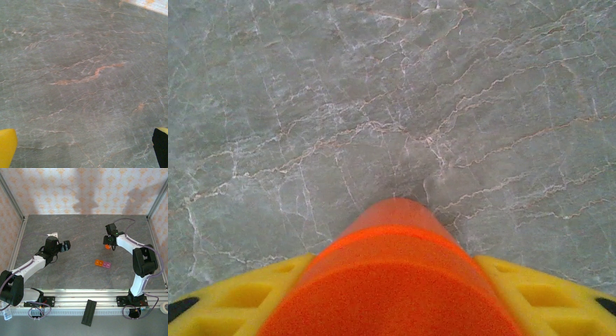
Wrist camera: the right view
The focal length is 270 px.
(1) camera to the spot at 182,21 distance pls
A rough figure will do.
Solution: 0.17 meters
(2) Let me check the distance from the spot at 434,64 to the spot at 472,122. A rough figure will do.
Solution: 0.04 meters
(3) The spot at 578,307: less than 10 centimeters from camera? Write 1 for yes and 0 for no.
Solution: 1
